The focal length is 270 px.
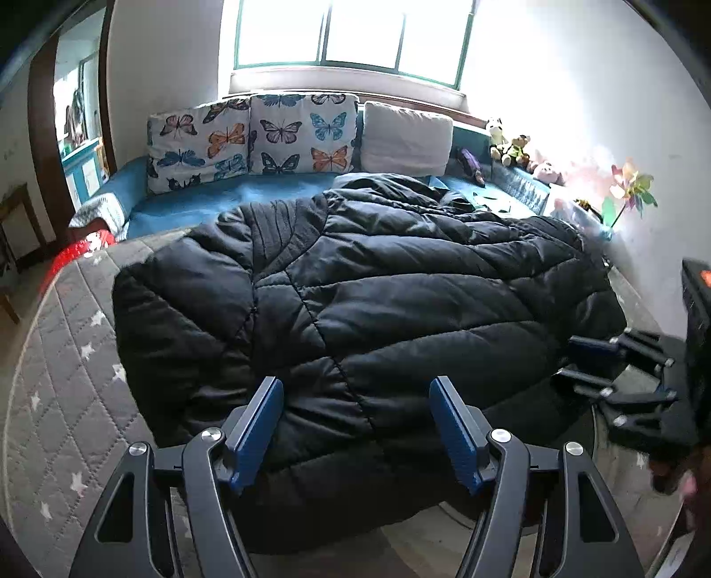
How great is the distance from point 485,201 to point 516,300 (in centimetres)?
146.6

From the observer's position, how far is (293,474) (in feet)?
0.324

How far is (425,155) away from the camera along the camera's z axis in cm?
145.4

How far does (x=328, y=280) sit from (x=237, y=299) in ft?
0.168

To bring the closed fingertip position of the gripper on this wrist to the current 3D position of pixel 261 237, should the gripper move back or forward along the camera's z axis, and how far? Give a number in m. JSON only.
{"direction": "forward", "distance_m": 0.036}

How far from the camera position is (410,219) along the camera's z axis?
0.202m

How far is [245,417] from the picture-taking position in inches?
3.31

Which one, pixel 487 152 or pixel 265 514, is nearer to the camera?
pixel 265 514

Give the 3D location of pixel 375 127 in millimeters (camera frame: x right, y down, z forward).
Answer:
(139, -1027, 1327)

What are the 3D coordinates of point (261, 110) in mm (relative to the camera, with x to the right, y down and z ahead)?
(-460, -1014, 1098)

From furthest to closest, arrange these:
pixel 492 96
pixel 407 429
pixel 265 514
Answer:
pixel 492 96, pixel 407 429, pixel 265 514

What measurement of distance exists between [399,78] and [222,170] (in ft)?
5.761

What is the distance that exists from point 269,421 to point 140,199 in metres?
1.490

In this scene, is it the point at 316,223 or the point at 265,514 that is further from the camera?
the point at 316,223

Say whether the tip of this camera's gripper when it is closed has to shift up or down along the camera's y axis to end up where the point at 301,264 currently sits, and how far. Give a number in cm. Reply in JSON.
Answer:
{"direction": "up", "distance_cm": 5.9}

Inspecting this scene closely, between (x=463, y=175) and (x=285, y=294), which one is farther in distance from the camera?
(x=463, y=175)

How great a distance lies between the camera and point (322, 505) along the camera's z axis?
94 mm

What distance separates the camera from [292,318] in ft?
0.442

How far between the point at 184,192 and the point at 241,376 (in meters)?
1.349

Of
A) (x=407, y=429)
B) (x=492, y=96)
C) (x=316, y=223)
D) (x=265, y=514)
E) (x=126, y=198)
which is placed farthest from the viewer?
(x=492, y=96)

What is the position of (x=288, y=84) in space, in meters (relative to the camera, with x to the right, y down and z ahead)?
(-0.479, -1.710, 1.554)

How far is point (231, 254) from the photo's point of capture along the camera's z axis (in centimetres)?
15.2

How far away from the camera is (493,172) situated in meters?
1.693

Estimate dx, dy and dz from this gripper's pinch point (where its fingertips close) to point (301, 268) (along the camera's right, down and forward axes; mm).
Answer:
(-29, -57, 26)

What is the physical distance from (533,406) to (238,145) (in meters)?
1.537

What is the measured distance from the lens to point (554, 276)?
0.183m

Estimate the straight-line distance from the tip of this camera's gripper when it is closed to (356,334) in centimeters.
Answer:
2.2
